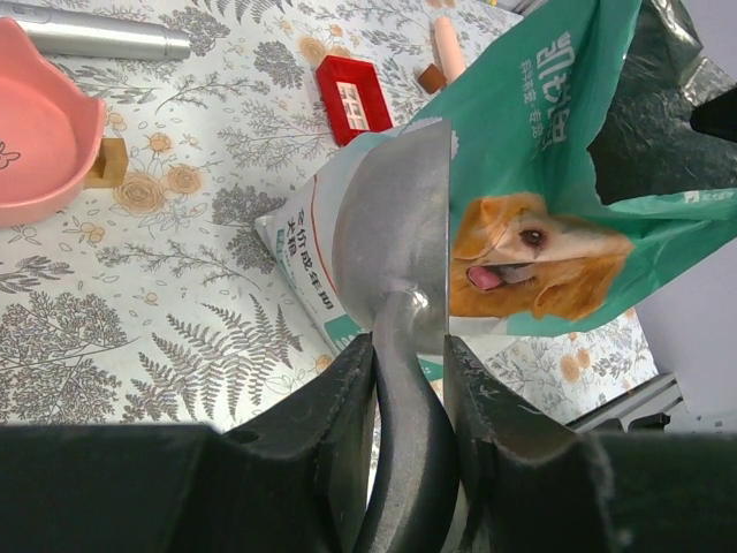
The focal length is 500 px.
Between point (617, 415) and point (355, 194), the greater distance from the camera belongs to point (617, 415).
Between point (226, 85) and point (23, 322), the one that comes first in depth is point (23, 322).
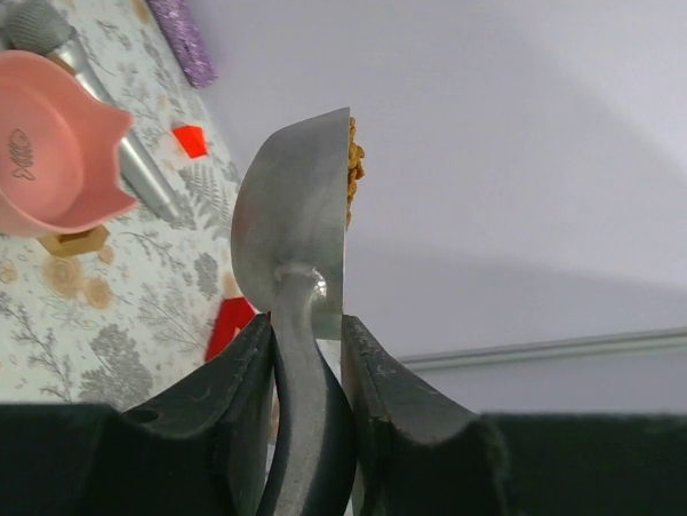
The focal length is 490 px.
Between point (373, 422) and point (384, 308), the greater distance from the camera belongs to point (384, 308).
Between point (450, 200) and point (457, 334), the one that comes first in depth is point (450, 200).
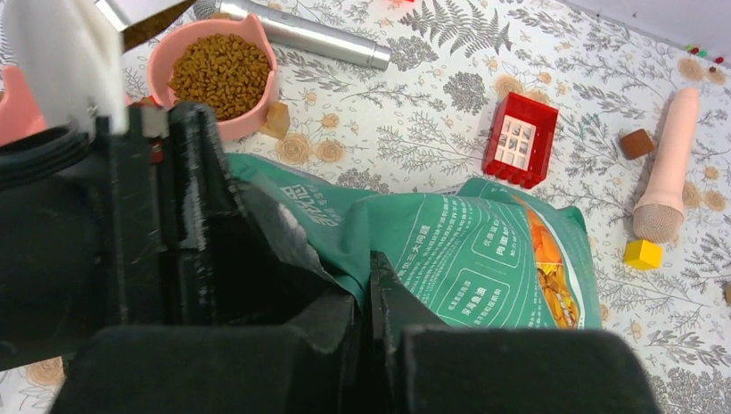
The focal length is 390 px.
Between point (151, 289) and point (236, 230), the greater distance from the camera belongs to point (236, 230).
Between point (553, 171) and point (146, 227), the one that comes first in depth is point (146, 227).
